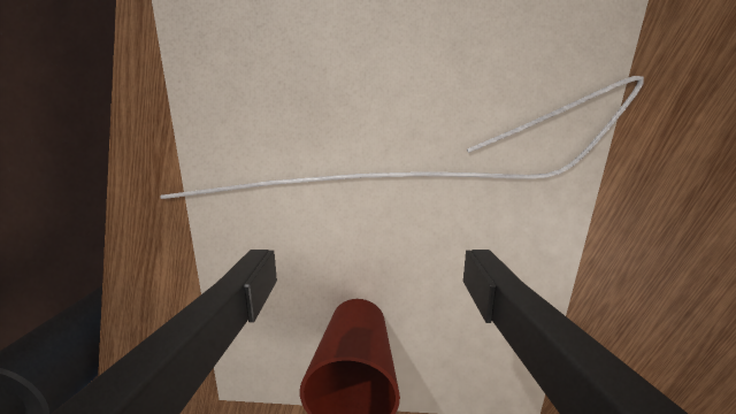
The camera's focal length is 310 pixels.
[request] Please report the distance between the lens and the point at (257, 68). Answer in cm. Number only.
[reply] 22.7
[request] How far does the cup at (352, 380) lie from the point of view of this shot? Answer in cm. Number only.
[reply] 26.0
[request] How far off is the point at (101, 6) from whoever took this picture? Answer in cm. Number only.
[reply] 53.0
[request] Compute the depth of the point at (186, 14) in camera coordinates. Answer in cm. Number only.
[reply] 21.8
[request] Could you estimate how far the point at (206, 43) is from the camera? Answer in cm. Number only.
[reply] 22.3
